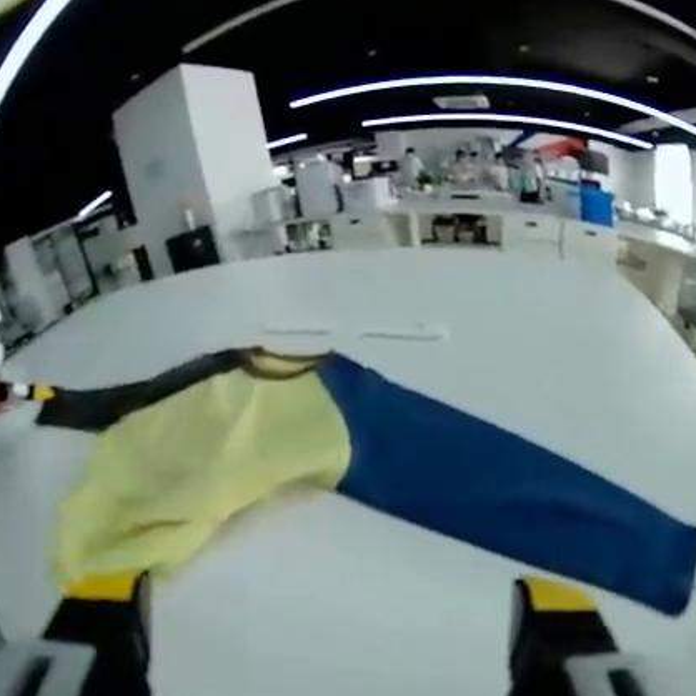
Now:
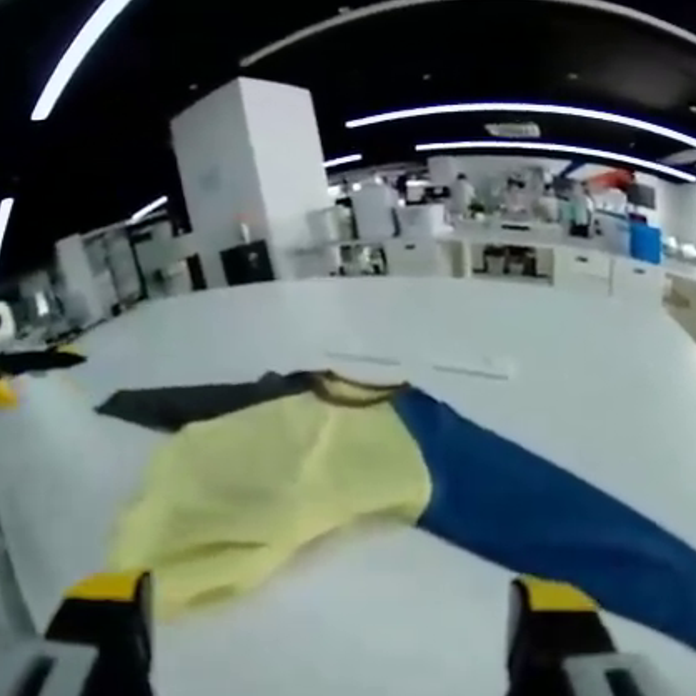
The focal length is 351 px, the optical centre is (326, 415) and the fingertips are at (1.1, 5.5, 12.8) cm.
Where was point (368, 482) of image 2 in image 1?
[291, 451]
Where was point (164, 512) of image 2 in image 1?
[100, 500]
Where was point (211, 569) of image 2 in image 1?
[139, 548]
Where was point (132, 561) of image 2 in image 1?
[71, 551]
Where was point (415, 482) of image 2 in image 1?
[335, 447]
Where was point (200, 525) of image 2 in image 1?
[132, 509]
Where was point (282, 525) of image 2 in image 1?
[207, 501]
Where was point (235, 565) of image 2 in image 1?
[161, 542]
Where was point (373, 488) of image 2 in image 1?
[296, 457]
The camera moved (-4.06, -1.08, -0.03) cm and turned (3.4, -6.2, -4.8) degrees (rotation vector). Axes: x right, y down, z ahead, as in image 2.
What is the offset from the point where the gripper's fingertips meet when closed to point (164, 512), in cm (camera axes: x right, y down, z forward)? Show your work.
In image 1: (100, 500)
Lens distortion: too large to triangulate
Depth ~ 31.7 cm
Right of the camera ~ -16.3 cm
Down from the camera ~ 9.7 cm
Offset = (right, down, depth) - fingertips = (-16.3, 9.7, 31.7) - (1.1, 5.5, 12.8) = (-17.4, 4.2, 18.9) cm
Is that point where the fingertips would close? no
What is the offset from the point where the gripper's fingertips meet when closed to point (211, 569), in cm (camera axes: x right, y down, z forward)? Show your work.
In image 1: (139, 548)
Lens distortion: too large to triangulate
Depth ~ 25.4 cm
Right of the camera ~ -9.3 cm
Down from the camera ~ 12.5 cm
Offset = (right, down, depth) - fingertips = (-9.3, 12.5, 25.4) - (1.1, 5.5, 12.8) = (-10.4, 7.0, 12.6) cm
Is that point where the fingertips would close? no
